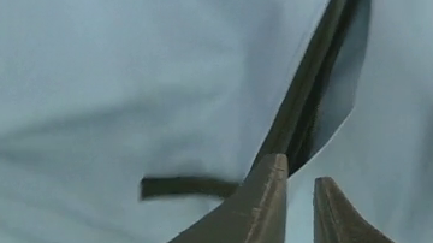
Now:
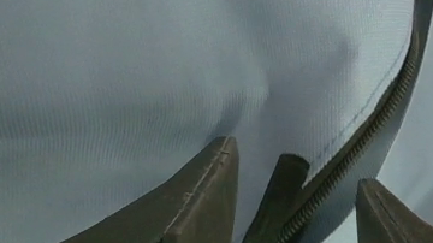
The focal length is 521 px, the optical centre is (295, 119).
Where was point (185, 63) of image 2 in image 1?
[181, 54]
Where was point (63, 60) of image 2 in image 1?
[103, 71]
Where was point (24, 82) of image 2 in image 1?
[84, 89]
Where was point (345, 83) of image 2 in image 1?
[281, 35]
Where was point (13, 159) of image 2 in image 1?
[95, 139]
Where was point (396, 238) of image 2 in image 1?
on the gripper
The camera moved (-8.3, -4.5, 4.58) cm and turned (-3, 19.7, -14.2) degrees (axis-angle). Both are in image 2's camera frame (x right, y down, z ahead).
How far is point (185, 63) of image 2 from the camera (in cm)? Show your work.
In image 1: (181, 54)
Lens distortion: small
Without the rotation = (181, 54) rotated by (3, -19.7, 14.2) degrees = (-3, -40)
Parallax in x = -3 − 185 = -188 px
Pixels from centre = -3 − 295 = -298 px
Depth = (focal length × move right − pixels from centre × move ahead) / parallax = (521 × (-8.3) − (-298) × 4.58) / (-188) = (-4324.3 − (-1364.84)) / (-188) = -2959.46 / (-188) = 15.7 cm
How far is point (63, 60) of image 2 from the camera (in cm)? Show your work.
In image 1: (103, 71)
Lens distortion: small
Without the rotation = (103, 71) rotated by (3, -19.7, 14.2) degrees = (-114, -52)
Parallax in x = -114 − 63 = -177 px
Pixels from centre = -114 − 295 = -409 px
Depth = (focal length × move right − pixels from centre × move ahead) / parallax = (521 × (-8.3) − (-409) × 4.58) / (-177) = (-4324.3 − (-1873.22)) / (-177) = -2451.08 / (-177) = 13.8 cm
